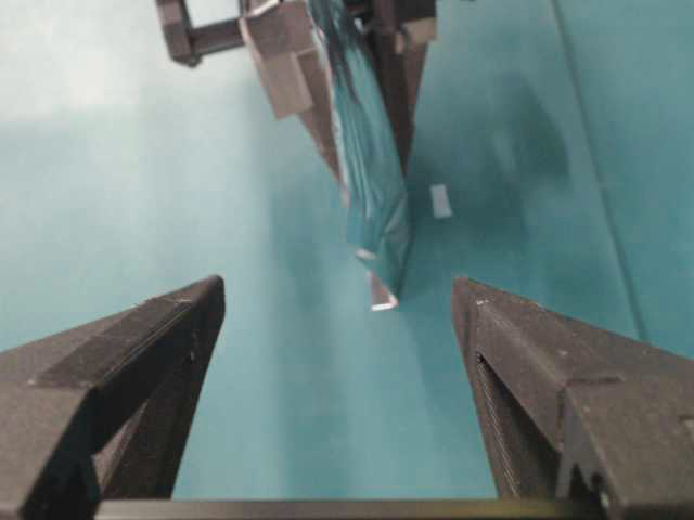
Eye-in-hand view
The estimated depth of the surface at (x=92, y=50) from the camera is 0.410 m.
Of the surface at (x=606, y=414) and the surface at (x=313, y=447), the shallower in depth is the surface at (x=606, y=414).
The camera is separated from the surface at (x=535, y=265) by 0.363 m.
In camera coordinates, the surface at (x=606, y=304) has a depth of 0.357 m.
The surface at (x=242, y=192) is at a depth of 0.382 m.
